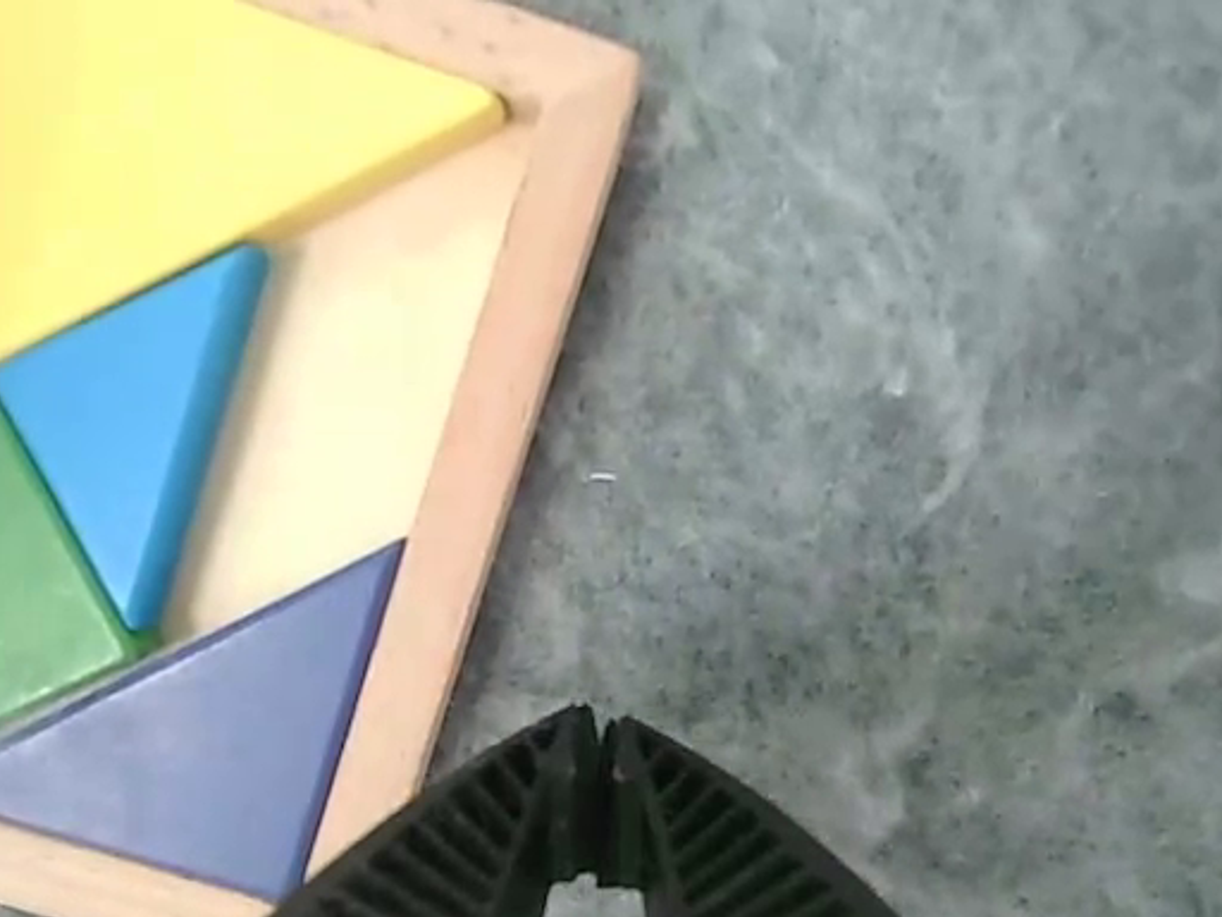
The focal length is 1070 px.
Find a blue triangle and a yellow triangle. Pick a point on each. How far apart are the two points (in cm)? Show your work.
Blue triangle: pixel (194, 765), depth ~ 13.5 cm
Yellow triangle: pixel (84, 144), depth ~ 12.7 cm
Difference in the image plane ~ 7.5 cm
Depth difference = 13.5 - 12.7 = 0.8 cm
Total distance = sqrt(difference in the image plane**2 + depth difference**2) = sqrt(7.5**2 + 0.8**2) = 7.5 cm
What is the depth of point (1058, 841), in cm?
15.0
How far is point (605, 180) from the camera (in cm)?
13.0
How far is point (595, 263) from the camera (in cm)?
13.9
